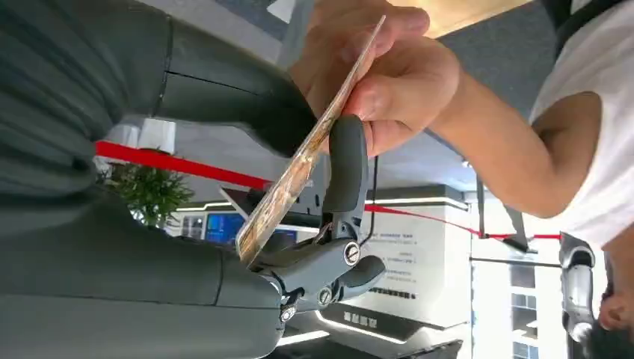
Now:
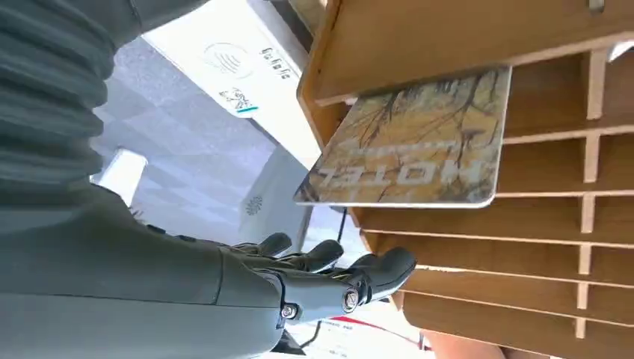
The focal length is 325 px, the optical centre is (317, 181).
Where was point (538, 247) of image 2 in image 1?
out of view
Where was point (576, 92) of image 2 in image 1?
out of view
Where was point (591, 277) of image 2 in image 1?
out of view
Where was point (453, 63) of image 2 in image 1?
out of view
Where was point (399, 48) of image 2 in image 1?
out of view
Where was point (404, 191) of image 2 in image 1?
moved
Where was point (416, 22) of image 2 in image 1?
out of view
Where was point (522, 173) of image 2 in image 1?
out of view
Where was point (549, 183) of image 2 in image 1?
out of view
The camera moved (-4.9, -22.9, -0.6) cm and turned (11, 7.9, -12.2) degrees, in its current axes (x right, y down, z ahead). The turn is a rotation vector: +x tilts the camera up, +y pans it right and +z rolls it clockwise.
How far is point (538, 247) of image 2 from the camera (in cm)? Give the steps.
In image 1: out of view, so can't triangulate
Depth ~ 15.2 cm
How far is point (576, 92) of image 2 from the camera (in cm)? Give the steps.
In image 1: out of view, so can't triangulate
Depth ~ 10.8 cm
